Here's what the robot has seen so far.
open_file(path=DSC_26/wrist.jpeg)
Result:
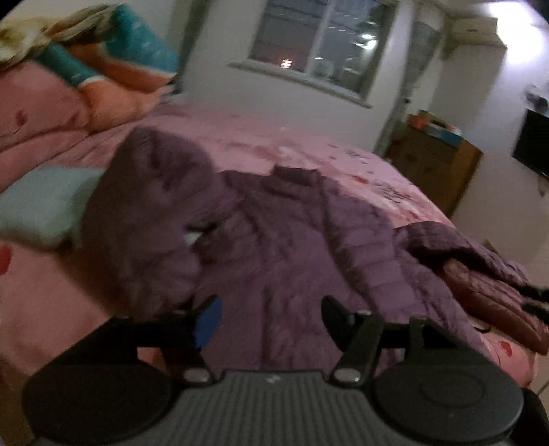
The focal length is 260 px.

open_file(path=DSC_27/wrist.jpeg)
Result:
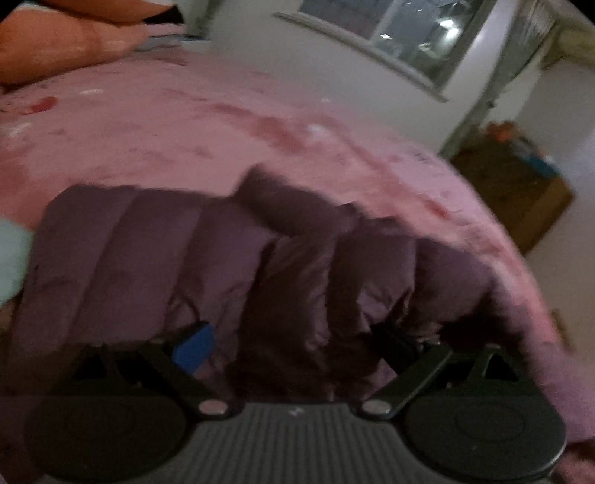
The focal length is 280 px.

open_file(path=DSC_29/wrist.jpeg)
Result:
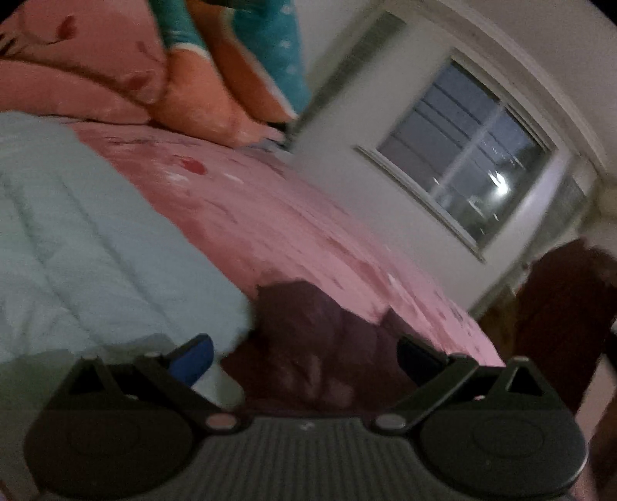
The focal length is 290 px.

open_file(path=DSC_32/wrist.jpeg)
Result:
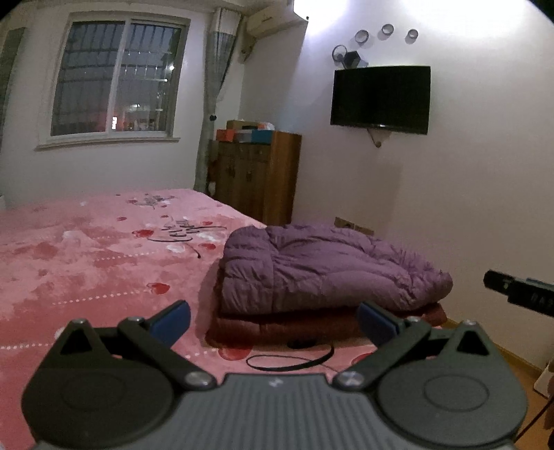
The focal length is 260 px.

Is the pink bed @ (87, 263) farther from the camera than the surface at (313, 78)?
no

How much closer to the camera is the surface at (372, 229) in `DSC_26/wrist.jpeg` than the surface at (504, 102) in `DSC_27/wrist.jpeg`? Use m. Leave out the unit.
1.0

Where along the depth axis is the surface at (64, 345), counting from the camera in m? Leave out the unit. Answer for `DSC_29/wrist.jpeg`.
0.1

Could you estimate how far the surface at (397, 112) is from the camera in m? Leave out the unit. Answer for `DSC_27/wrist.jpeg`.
1.9

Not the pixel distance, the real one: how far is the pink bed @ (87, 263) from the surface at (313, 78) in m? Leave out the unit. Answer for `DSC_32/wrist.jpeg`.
1.9

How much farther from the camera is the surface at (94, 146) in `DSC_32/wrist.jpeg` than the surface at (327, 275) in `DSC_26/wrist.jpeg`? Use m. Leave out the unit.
1.4

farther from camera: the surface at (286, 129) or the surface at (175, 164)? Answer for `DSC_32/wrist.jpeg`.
surface at (175, 164)

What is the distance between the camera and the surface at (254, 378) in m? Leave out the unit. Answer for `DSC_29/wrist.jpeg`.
0.2

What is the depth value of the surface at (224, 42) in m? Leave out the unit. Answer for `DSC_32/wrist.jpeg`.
2.0

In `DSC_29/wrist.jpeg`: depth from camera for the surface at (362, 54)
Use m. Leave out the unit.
2.0

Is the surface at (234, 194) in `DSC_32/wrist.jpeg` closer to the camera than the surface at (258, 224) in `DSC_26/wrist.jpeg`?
no

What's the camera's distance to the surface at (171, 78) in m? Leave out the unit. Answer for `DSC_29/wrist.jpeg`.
0.4

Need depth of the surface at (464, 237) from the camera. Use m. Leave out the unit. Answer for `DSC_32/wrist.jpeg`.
1.1

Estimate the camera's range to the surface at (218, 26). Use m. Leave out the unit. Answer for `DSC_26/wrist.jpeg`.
1.8

